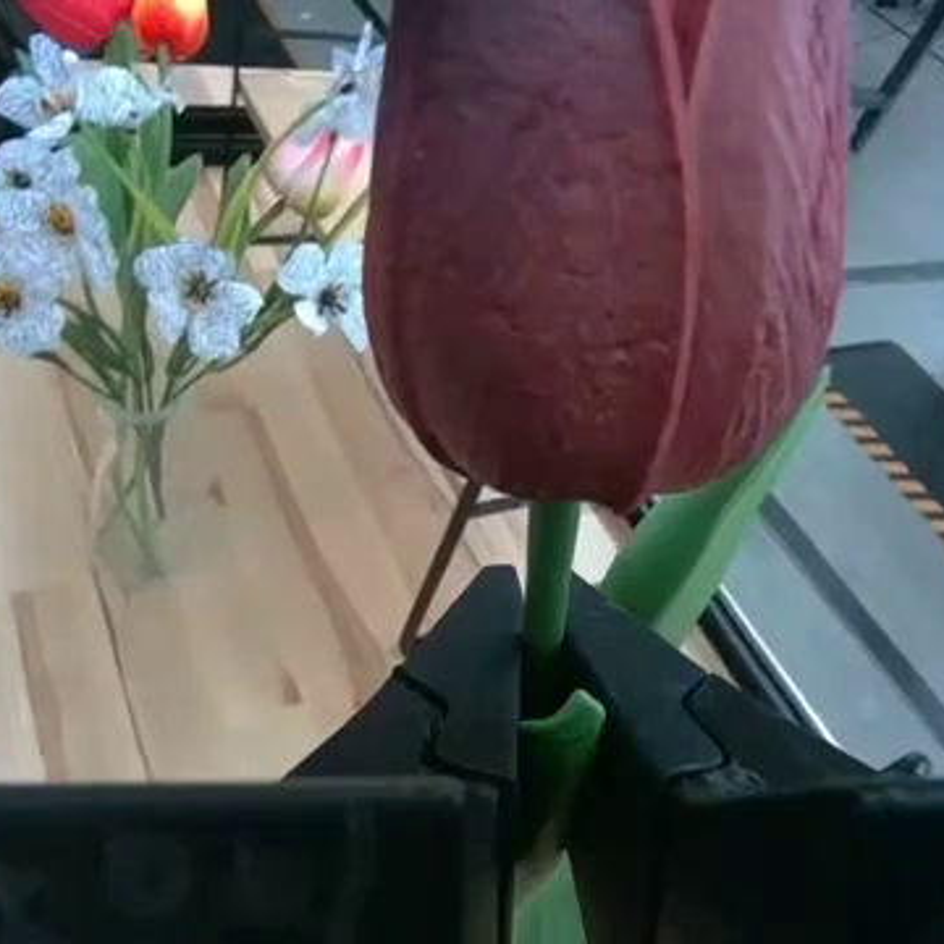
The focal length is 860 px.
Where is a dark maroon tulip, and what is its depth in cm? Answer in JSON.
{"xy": [614, 237], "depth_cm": 7.3}
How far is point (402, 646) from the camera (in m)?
0.513
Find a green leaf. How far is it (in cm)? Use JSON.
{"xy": [706, 536], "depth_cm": 12.3}
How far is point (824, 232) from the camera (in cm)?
7.9
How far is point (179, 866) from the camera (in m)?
0.035
